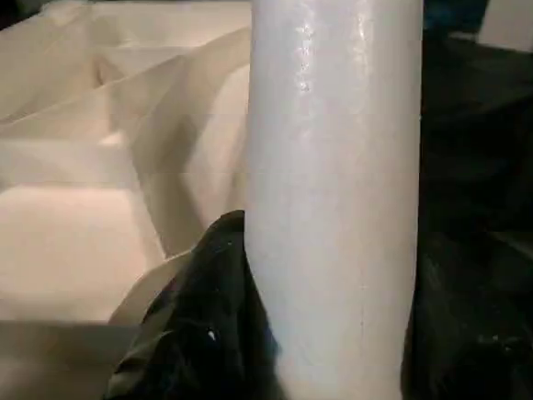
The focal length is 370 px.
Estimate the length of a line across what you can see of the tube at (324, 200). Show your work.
Physical span ≈ 3.8 cm
Edge pixels: (247, 199), (416, 203)
Apparent span = √((416 - 247)² + (203 - 199)²) = 169 px
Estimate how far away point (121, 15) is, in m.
0.423
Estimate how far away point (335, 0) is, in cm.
7.2
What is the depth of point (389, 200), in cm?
7.5
